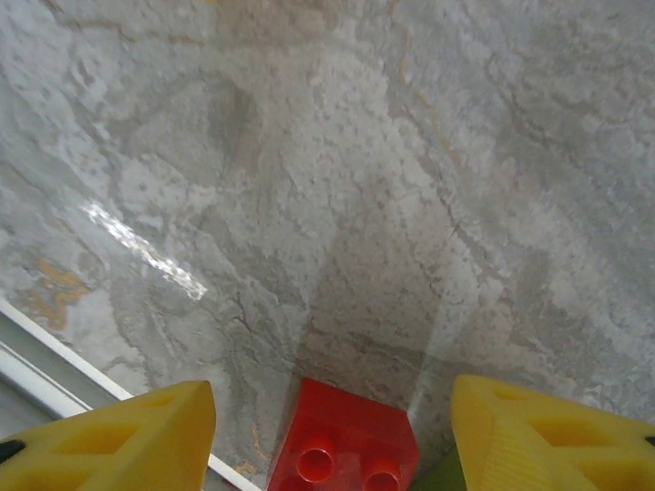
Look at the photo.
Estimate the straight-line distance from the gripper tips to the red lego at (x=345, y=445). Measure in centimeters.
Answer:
1.2
